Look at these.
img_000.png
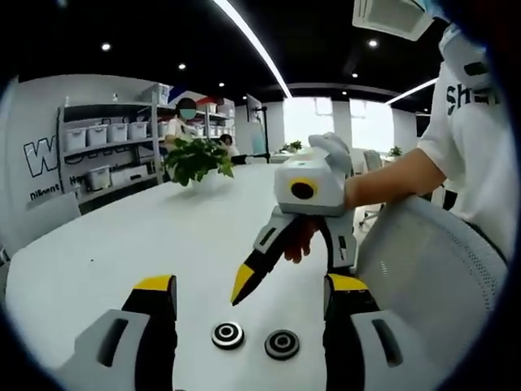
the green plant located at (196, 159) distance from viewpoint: 30.3 in
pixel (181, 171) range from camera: 30.7 in
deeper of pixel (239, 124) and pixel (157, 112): Pixel (239, 124)
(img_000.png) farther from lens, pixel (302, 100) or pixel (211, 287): Pixel (302, 100)
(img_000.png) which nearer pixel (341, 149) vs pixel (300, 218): Pixel (341, 149)
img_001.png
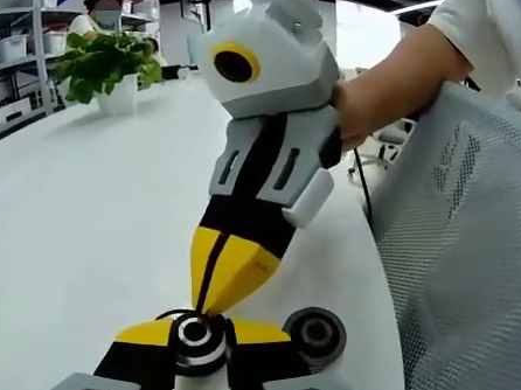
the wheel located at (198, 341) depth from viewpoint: 4.2 in
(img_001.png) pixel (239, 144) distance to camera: 6.4 in
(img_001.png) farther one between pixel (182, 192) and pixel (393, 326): Pixel (182, 192)
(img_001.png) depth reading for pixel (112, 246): 7.7 in
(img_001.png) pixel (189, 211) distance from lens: 9.9 in
